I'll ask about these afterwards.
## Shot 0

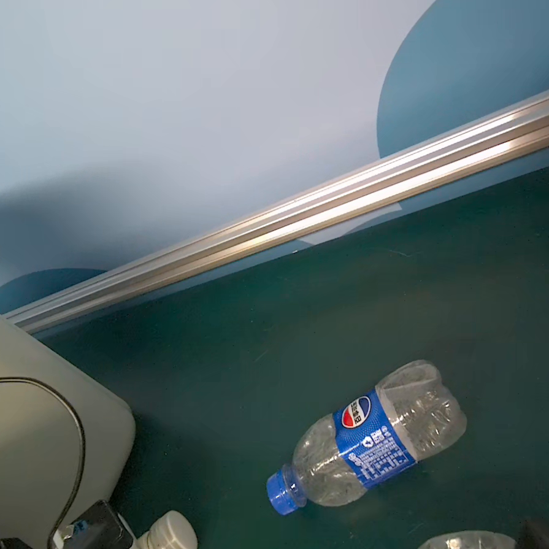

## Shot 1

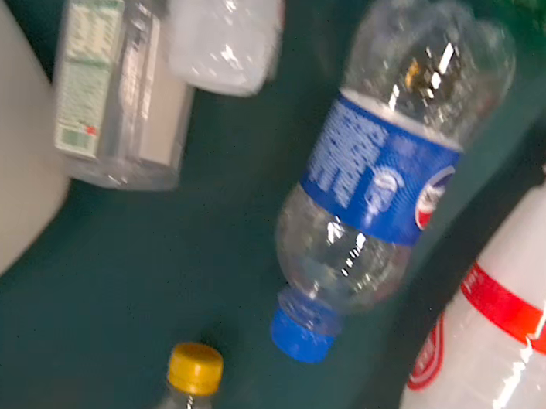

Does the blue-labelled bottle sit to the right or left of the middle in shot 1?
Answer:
right
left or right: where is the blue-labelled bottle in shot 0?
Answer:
right
